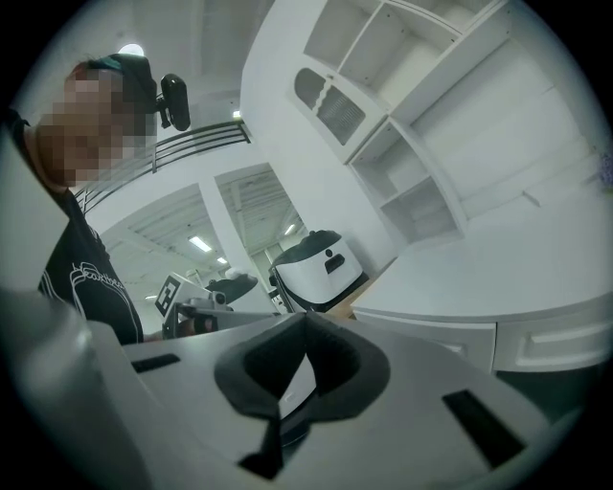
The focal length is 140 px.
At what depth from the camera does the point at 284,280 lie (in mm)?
966

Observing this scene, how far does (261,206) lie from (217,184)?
167.2 centimetres

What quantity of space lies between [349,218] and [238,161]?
5.410 ft

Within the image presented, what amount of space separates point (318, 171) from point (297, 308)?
1126 mm

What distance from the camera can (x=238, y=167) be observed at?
168.0 cm

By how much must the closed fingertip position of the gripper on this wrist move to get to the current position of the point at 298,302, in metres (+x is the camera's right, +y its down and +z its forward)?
(-0.043, 0.334, 0.793)

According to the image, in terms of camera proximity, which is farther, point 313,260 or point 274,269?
point 274,269

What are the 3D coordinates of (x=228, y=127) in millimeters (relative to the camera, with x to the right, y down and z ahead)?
(-1437, -2148, 2060)

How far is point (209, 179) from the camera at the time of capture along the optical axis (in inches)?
58.54

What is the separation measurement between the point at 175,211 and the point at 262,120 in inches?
75.75

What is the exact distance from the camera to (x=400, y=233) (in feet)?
1.984

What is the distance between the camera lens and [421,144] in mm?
406

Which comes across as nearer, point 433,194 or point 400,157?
point 433,194

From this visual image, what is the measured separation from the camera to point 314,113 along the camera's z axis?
600mm

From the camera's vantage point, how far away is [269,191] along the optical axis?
2.974 meters

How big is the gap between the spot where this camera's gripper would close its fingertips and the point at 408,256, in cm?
59.9

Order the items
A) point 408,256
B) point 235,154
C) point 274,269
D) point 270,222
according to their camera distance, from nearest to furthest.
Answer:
point 408,256, point 274,269, point 235,154, point 270,222

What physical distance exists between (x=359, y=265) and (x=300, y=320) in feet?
3.202

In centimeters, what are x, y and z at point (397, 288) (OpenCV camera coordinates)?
(27.3, 13.4, 37.7)

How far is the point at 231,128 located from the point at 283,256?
8.994 feet

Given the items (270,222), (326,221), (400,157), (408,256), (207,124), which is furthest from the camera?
(270,222)

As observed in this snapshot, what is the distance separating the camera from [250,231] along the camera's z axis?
4307 mm

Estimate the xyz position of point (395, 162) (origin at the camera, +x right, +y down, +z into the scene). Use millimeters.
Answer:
(474, -434, 640)

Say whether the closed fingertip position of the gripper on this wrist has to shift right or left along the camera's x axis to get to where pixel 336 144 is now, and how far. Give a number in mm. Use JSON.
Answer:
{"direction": "right", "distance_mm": 153}

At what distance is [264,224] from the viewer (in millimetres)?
4435

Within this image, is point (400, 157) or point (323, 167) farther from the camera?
point (323, 167)

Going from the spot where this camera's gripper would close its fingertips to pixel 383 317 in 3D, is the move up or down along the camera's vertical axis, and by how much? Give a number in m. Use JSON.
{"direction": "down", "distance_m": 0.138}
